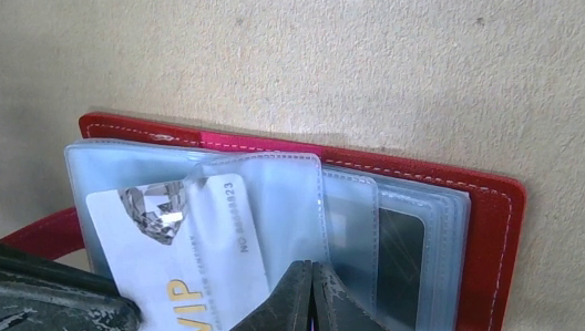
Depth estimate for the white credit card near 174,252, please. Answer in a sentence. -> The white credit card near 174,252 lies at roughly 16.4 centimeters from the camera.
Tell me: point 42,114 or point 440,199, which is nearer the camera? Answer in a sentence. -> In the depth comparison of point 42,114 and point 440,199, the closer one is point 440,199.
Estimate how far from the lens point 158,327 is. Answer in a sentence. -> The camera sees point 158,327 at a depth of 17.7 centimeters.
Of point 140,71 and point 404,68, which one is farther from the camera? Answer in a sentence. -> Between point 140,71 and point 404,68, the one that lies farther from the camera is point 140,71.
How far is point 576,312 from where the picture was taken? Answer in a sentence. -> The estimated depth of point 576,312 from the camera is 12.5 centimeters.
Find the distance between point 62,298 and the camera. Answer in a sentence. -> Point 62,298 appears at a camera distance of 15.9 centimeters.
